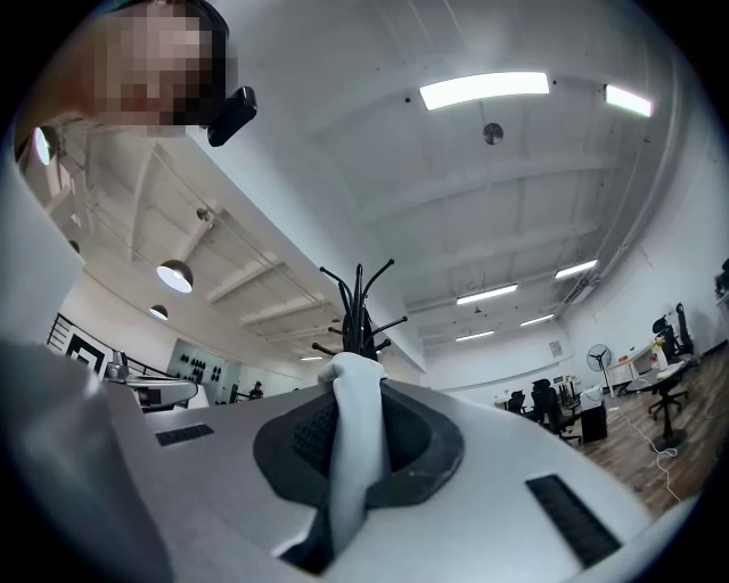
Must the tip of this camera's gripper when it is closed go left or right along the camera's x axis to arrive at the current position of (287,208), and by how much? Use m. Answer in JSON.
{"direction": "left", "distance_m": 0.578}

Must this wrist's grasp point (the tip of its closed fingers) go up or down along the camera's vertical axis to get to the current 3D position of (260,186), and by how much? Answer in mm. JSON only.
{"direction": "up", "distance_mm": 772}

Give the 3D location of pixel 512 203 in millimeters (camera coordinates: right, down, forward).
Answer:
(2463, -1509, 2173)

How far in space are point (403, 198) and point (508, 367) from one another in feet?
19.663

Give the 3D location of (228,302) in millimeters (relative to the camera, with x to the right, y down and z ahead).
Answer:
(-4351, 288, 4680)

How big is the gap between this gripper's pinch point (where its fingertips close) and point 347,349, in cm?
47.6

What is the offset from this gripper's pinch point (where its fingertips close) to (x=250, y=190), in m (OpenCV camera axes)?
(-0.695, -0.682, 0.746)

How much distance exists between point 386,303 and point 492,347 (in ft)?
15.421

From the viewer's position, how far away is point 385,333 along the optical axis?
2499mm

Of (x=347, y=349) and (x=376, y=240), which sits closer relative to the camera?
(x=347, y=349)

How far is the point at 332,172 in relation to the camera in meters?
2.019

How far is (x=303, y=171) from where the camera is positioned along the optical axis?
59.74 inches

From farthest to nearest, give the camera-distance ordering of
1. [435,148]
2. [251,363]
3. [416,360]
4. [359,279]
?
[251,363], [416,360], [435,148], [359,279]

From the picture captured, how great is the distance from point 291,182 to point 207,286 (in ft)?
16.320

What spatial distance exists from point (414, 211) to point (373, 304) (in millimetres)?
1623

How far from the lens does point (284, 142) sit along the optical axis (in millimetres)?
1285

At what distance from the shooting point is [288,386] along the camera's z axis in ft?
19.427

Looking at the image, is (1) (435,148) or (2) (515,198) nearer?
(1) (435,148)

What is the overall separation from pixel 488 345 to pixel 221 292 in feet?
27.889

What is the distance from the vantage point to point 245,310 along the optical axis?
16.555ft

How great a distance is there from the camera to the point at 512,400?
267.0 cm

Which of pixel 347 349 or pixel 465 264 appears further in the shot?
pixel 465 264

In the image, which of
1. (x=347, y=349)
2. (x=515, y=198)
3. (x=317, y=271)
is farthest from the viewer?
(x=515, y=198)

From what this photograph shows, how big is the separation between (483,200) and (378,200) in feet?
5.568

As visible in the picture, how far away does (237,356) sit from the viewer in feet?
17.144

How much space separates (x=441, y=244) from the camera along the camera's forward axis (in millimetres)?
3000

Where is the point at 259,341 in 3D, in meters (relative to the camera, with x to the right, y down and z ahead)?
(-4.234, 1.919, 6.180)
